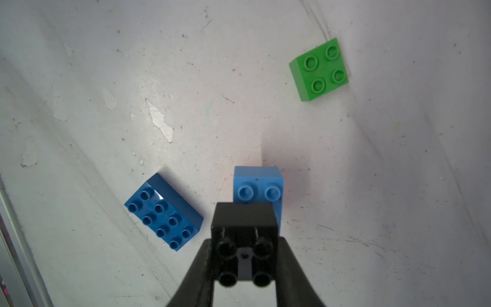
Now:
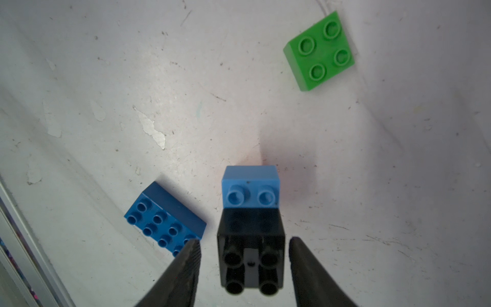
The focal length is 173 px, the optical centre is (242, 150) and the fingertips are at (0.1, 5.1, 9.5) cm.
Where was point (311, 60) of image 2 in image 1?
[314, 75]
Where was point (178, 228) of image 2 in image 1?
[178, 219]
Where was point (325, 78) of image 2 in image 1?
[324, 92]
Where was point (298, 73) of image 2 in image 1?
[301, 85]
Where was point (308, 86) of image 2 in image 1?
[309, 97]
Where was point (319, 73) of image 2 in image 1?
[319, 87]
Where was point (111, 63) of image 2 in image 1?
[129, 56]
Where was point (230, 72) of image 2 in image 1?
[240, 78]
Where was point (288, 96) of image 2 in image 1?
[289, 105]
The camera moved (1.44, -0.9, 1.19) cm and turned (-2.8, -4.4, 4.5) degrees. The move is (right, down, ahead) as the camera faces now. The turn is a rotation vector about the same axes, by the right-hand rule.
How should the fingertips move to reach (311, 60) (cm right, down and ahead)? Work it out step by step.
Match in image 1: (314, 75)
Lens distortion: small
With the camera's turn undone = (314, 75) rotated by (2.8, 4.4, -4.5) degrees = (325, 56)
Shift in x = 325 - 311 = 14 px
Pixels from centre = 325 - 242 = 83 px
Depth = (focal length × move right - pixels from centre × move ahead) / shift = (173 × 1.44 - 83 × 1.19) / 14 = (249.12 - 98.77) / 14 = 150.35 / 14 = 10.7 cm
Right of the camera ≈ 4.3 cm
Down from the camera ≈ -5.2 cm
Offset = (right, down, depth) - fingertips = (4.3, -5.2, 10.7) - (0.1, 5.1, 9.5) = (4.2, -10.3, 1.2) cm
Is that point where the fingertips would close? no
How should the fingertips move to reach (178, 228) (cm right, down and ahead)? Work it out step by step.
Match in image 1: (178, 219)
Lens distortion: small
With the camera's turn undone = (178, 219) rotated by (2.8, 4.4, -4.5) degrees = (199, 212)
Shift in x = 199 - 178 = 21 px
Pixels from centre = 199 - 242 = -43 px
Depth = (focal length × move right - pixels from centre × move ahead) / shift = (173 × 1.44 - (-43) × 1.19) / 21 = (249.12 - (-51.17)) / 21 = 300.29 / 21 = 14.3 cm
Right of the camera ≈ -5.3 cm
Down from the camera ≈ 6.0 cm
Offset = (right, down, depth) - fingertips = (-5.3, 6.0, 14.3) - (0.1, 5.1, 9.5) = (-5.4, 0.9, 4.8) cm
Is that point where the fingertips would close? no
